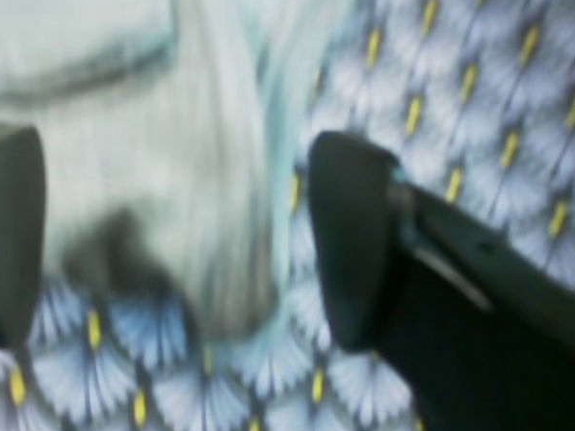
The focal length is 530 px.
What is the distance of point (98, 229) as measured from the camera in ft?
0.529

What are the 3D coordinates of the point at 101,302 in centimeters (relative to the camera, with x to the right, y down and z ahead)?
(-5.8, 2.8, 15.9)

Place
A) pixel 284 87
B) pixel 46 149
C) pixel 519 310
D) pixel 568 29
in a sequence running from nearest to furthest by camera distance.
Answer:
pixel 519 310
pixel 46 149
pixel 284 87
pixel 568 29

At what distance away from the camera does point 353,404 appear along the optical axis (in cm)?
18.8

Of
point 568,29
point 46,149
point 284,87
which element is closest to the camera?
point 46,149

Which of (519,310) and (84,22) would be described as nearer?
(519,310)

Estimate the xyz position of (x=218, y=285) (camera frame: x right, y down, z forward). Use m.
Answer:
(-0.023, 0.023, 0.174)

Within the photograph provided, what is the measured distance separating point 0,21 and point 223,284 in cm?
11.4

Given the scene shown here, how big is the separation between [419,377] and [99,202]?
0.115m

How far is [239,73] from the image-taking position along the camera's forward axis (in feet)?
0.610

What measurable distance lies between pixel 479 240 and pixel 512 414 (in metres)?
0.023

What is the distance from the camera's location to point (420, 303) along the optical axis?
0.081 m

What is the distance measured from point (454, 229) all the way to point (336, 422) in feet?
0.405

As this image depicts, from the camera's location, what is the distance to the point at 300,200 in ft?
0.621

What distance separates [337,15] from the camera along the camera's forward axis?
20.3 centimetres

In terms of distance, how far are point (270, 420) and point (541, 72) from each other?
0.169m

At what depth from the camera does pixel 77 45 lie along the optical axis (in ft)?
0.542

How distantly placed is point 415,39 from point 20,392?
186 mm

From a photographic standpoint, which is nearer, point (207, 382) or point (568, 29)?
point (207, 382)

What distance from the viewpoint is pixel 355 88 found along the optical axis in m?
0.202

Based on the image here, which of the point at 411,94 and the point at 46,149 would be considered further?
the point at 411,94

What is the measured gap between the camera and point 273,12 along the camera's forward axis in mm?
193

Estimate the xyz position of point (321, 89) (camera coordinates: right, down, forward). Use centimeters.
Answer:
(1.1, -4.5, 19.7)
